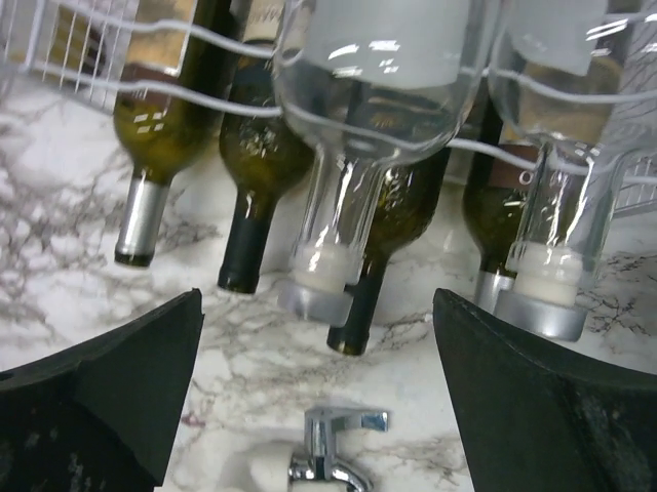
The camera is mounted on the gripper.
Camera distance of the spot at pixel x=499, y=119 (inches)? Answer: 9.8 in
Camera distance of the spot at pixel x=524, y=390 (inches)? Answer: 3.0 in
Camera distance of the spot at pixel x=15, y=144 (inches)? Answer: 16.0 in
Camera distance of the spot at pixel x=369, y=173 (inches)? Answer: 6.7 in
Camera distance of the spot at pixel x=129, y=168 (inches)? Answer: 14.9 in
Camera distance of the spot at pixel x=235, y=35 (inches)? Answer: 12.4 in
